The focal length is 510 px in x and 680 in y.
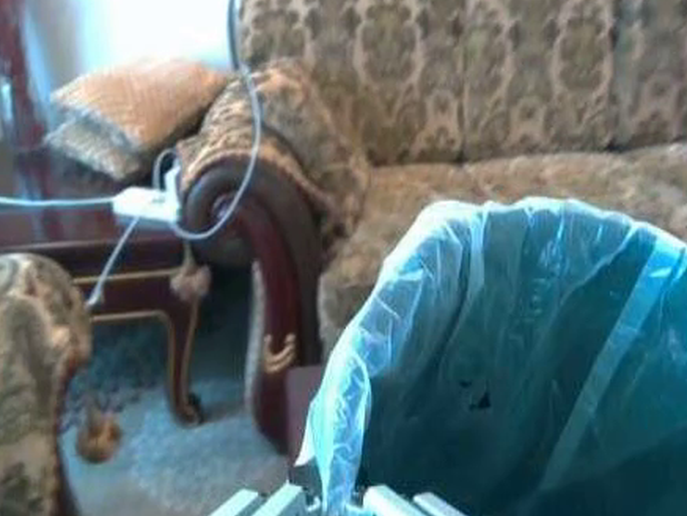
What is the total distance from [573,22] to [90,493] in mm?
1859

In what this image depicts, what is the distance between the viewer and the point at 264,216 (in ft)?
3.996

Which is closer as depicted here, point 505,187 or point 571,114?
point 505,187

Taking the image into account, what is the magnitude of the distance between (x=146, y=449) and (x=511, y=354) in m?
1.433

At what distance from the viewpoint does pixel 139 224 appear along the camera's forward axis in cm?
131.5

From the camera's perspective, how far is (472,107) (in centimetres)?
179.6

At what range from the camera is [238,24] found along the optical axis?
1675 mm

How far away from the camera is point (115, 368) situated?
5.548 feet

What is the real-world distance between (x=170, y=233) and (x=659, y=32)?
1656 millimetres

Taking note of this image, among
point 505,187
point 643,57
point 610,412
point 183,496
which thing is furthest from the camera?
point 643,57

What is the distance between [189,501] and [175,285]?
1.454 ft

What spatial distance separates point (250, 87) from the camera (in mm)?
1313

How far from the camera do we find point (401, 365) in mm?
202

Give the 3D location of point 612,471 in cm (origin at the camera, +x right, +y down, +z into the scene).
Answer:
(13.0, 7.8, 25.2)

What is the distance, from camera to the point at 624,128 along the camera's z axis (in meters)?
1.866

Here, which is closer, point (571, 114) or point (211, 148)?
point (211, 148)

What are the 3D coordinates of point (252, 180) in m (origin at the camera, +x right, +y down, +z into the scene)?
(-0.216, -0.137, 1.193)

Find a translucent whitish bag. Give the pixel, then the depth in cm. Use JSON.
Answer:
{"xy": [530, 335], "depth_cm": 24.0}
